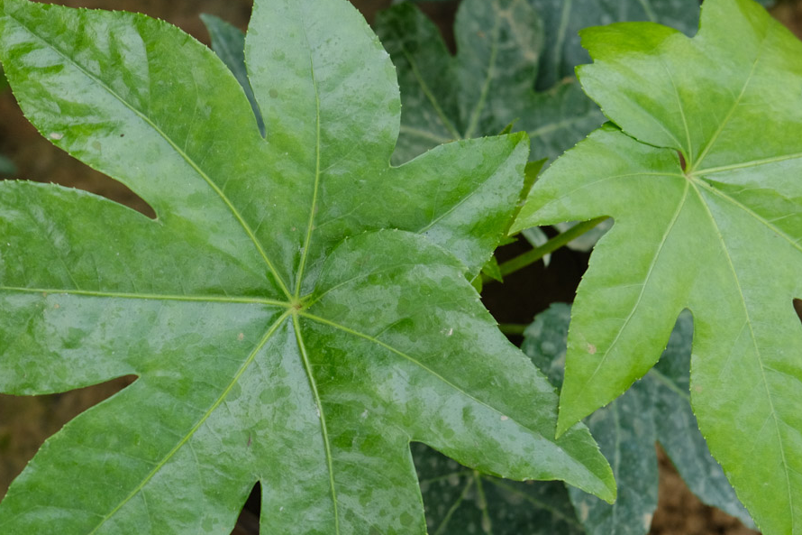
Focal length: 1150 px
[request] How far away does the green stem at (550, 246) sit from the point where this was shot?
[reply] Approximately 42 centimetres.
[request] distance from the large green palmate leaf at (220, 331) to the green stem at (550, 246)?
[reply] Around 14 centimetres, point to point.
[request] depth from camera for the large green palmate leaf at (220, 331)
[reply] The depth is 35 centimetres.
